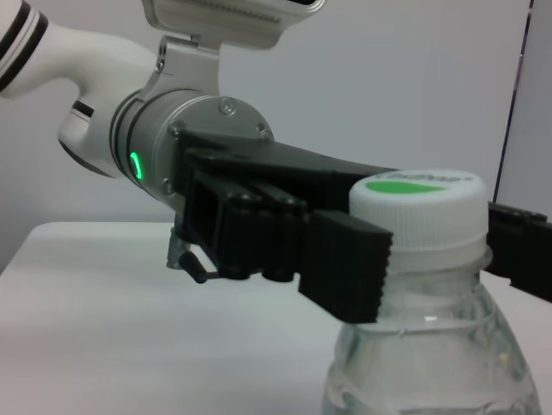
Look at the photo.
In this picture, how far from the camera is point 84,191? (Unit: inches) Answer in JSON. -> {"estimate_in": 28.6}
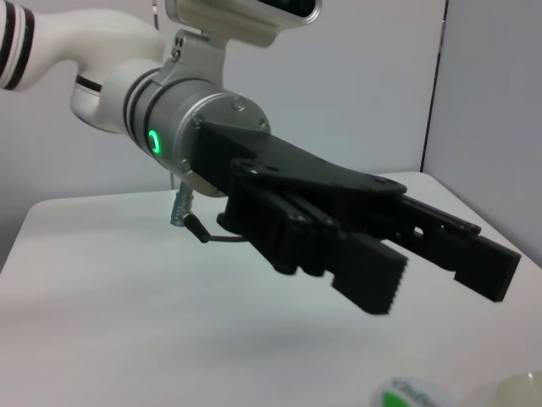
In this picture, how far from the camera is point 118,287? (Unit: inches) Answer in JSON. -> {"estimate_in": 21.5}
